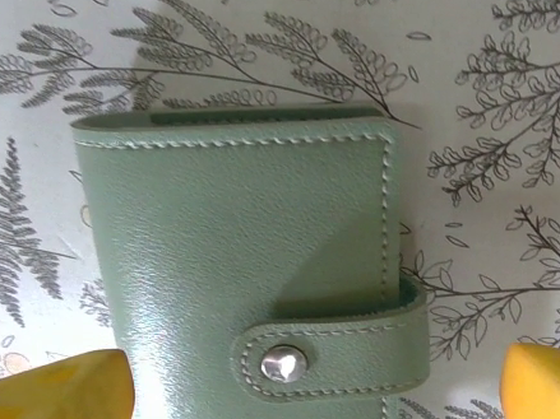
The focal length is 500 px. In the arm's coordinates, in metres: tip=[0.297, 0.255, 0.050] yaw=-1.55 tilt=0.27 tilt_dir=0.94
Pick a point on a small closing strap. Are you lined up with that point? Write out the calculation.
Small closing strap: at (374, 354)
Spot straight below the gripper: (331, 327)
Offset right in the picture ≈ 0.010 m
Offset up in the picture ≈ -0.007 m
Picture right, in the arm's axes = (cos(yaw), sin(yaw)) = (cos(-1.55), sin(-1.55)) = (0.021, -1.000)
Picture up, in the arm's axes = (-sin(yaw), cos(yaw)) = (1.000, 0.021)
Move = offset right × picture right + offset up × picture up = 0.010 × (0.021, -1.000) + (-0.007) × (1.000, 0.021) = (-0.007, -0.010) m
Target = tip + move = (0.297, 0.255) + (-0.007, -0.010) = (0.290, 0.245) m
Distance to move = √((-0.007)² + (-0.010)²) = 0.012 m
Lined up (within 0.02 m)? 0.012 < 0.02, so yes
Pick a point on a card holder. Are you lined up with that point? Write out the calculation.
Card holder: at (272, 329)
Spot straight below the gripper: (331, 327)
Offset right in the picture ≈ -0.012 m
Offset up in the picture ≈ -0.001 m
Picture right, in the arm's axes = (cos(yaw), sin(yaw)) = (cos(-1.55), sin(-1.55)) = (0.021, -1.000)
Picture up, in the arm's axes = (-sin(yaw), cos(yaw)) = (1.000, 0.021)
Move = offset right × picture right + offset up × picture up = -0.012 × (0.021, -1.000) + (-0.001) × (1.000, 0.021) = (-0.001, 0.012) m
Target = tip + move = (0.297, 0.255) + (-0.001, 0.012) = (0.296, 0.267) m
Distance to move = √((-0.001)² + 0.012²) = 0.012 m
Lined up (within 0.02 m)? 0.012 < 0.02, so yes
